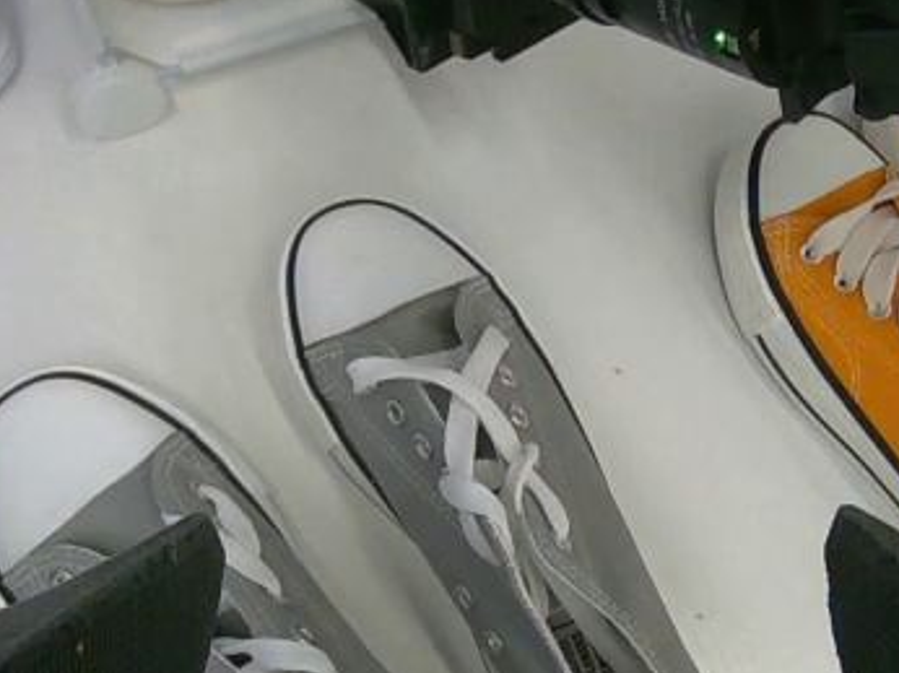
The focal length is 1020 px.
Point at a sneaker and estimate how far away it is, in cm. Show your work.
Location: (440, 401)
Edges: (437, 575), (602, 471)
Size in the image = √((602 - 437)² + (575 - 471)²) = 195 px
Real size ≈ 6.7 cm
Depth = focal length × real size / size in the image = 1020 × 6.7 / 195 = 35.0 cm
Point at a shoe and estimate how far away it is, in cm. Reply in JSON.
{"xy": [871, 310], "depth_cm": 38.4}
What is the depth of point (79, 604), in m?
0.106
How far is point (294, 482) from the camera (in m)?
0.379
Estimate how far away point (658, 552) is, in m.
0.388
